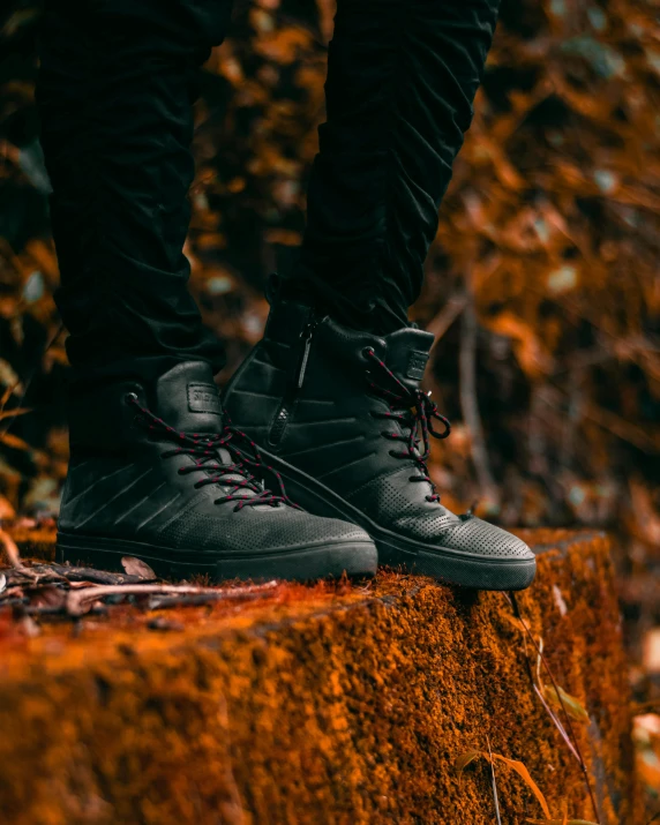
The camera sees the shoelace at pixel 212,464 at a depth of 1146 mm.
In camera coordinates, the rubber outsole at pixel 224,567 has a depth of 1086 mm.
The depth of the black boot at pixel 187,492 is 1123 mm.
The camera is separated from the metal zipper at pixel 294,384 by 1215 mm.
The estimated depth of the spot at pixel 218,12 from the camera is 1174 mm.
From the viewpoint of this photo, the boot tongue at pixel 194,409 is 1164 mm away.
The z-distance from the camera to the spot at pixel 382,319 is 1218 mm.
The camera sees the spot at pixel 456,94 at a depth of 1208 mm.
